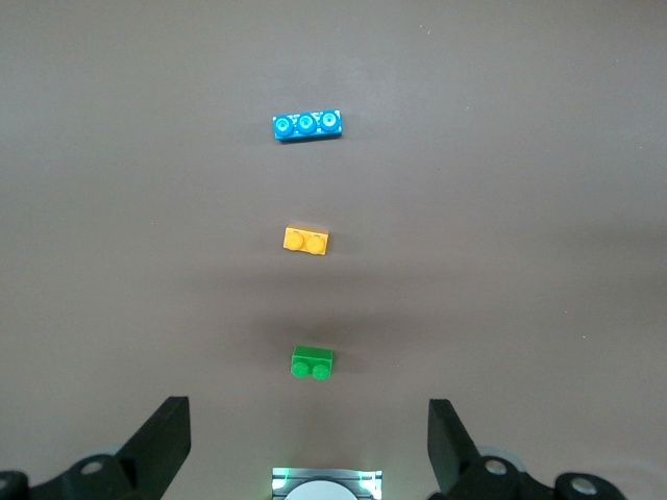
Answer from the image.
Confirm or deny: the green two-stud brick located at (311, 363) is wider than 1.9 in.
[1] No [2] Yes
[2]
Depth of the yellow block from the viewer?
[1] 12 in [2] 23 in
[2]
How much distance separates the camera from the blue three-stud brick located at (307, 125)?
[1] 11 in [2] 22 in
[2]
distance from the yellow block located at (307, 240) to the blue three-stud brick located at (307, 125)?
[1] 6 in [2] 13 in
[1]
